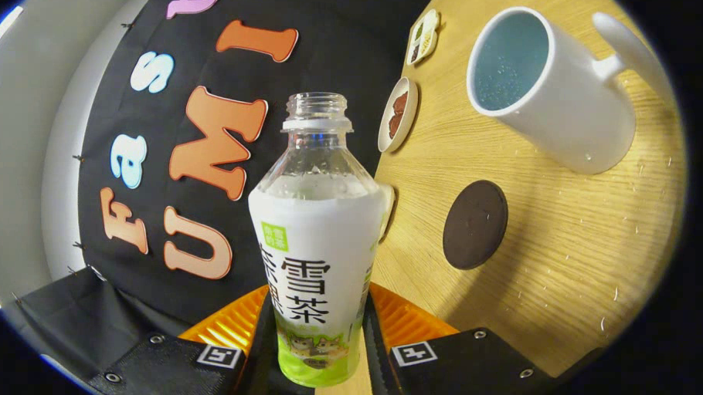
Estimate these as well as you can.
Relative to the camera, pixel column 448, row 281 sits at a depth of 22.3 cm.
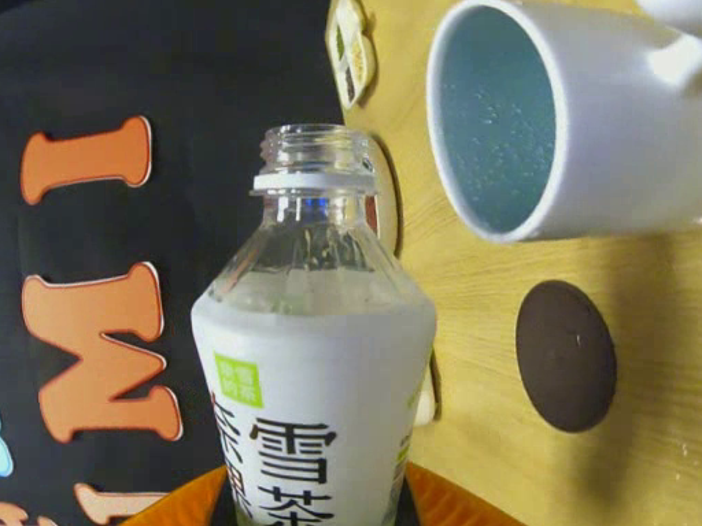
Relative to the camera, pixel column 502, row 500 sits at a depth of 29.5 cm.
